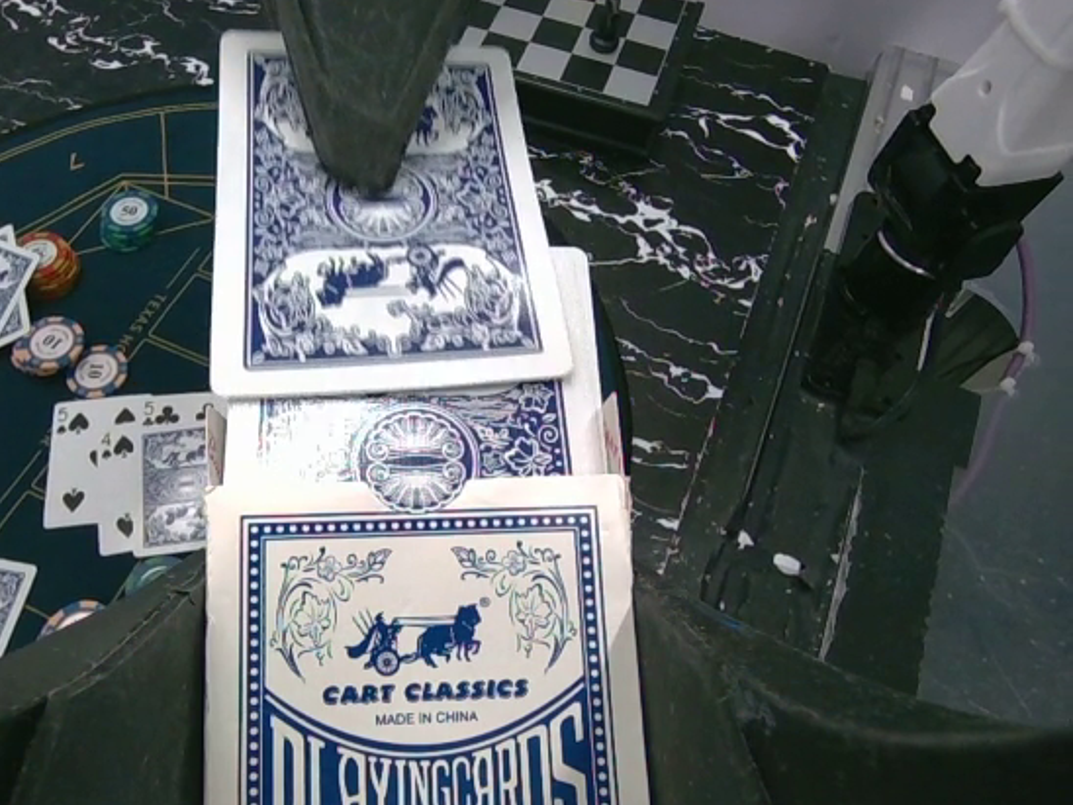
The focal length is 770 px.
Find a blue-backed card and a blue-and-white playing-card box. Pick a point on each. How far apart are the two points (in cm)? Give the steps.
Blue-backed card: at (414, 445), depth ≈ 12.7 cm
Blue-and-white playing-card box: at (427, 710), depth ≈ 11.1 cm
Offset across the image ≈ 3.9 cm
Depth offset = 12.7 - 11.1 = 1.6 cm
Straight-line distance = √(offset across the image² + depth offset²) = √(3.9² + 1.6²) = 4.2 cm
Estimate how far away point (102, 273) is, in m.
0.544
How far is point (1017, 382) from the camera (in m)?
0.532
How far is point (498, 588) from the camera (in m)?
0.116
